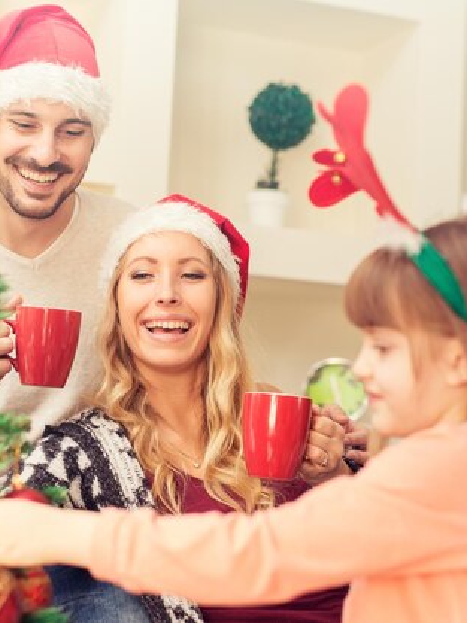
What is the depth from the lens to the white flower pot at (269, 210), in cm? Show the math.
Edge pixels: (247, 206), (287, 206)
True size across the line of sight ≈ 10.6 cm
Apparent size = 287 - 247 = 40 px
Focal length ≈ 1100 px
Depth = focal length · true size / apparent size = 1100 · 10.6 / 40 = 291.5 cm
